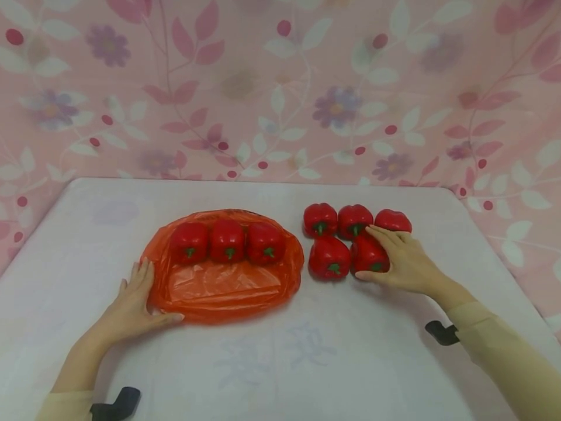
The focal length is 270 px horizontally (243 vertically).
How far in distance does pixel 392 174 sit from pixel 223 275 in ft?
1.649

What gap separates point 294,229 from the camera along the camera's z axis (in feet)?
2.007

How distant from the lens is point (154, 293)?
1.459 ft

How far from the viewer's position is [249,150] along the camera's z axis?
25.46 inches

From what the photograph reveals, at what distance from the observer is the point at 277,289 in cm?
50.6

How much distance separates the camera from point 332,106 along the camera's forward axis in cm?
57.6

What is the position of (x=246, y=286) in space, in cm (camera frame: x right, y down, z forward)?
(-6.5, 15.9, 51.3)

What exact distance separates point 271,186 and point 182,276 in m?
0.339

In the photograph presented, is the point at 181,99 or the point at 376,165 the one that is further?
the point at 376,165

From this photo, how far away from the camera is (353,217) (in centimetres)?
58.1

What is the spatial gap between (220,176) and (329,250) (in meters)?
0.359

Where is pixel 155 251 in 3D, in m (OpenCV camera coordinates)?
(-0.238, 0.087, 0.503)

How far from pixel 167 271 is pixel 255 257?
168 mm

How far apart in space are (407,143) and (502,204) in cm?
23.6

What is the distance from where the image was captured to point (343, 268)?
0.510 m

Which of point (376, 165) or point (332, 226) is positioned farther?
point (376, 165)

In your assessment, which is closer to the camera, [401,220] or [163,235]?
[163,235]

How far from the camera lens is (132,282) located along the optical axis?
459mm

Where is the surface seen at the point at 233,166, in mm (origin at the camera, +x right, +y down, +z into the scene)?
(-117, -121, 680)

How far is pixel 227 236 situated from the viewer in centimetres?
51.0

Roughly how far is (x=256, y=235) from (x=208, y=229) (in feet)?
0.327
